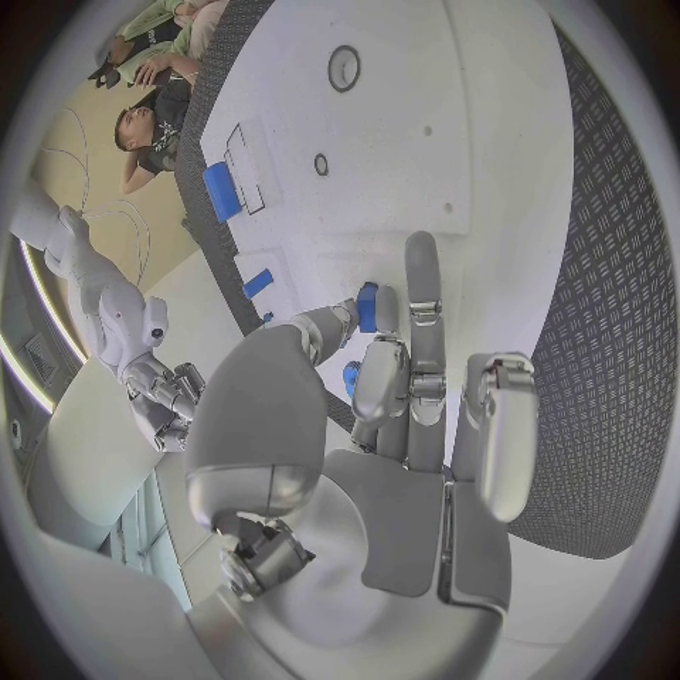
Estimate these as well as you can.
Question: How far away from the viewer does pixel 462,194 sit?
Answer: 6.6cm

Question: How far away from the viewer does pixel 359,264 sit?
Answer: 13.2cm

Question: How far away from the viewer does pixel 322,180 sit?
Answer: 10.9cm

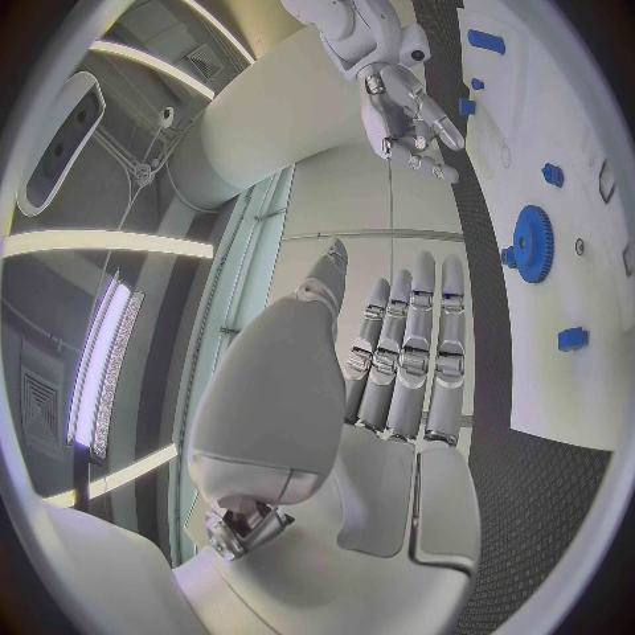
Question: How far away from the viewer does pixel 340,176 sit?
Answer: 147.4cm

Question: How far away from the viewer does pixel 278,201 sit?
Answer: 185.6cm

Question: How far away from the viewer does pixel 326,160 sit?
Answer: 160.9cm

